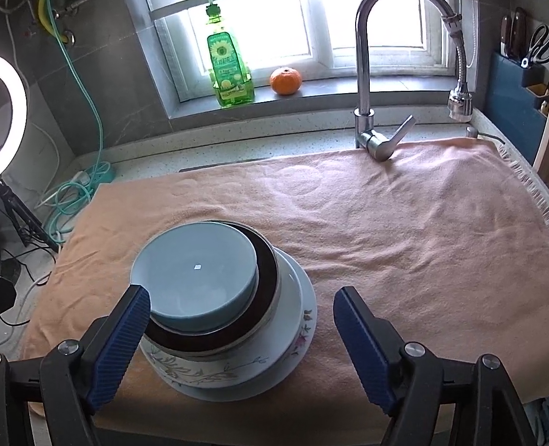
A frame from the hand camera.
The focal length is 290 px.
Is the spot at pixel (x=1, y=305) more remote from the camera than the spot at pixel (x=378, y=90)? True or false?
false
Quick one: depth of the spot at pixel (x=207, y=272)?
24.5 cm
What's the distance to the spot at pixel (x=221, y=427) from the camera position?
24.8 cm
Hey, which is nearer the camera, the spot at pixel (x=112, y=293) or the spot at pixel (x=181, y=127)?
the spot at pixel (x=112, y=293)
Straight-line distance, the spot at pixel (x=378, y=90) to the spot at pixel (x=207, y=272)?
58.4 cm
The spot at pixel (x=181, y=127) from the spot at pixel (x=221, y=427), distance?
64.8 cm
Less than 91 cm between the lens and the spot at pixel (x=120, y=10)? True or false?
true
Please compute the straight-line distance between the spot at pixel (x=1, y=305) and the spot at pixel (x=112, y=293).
29.3 cm
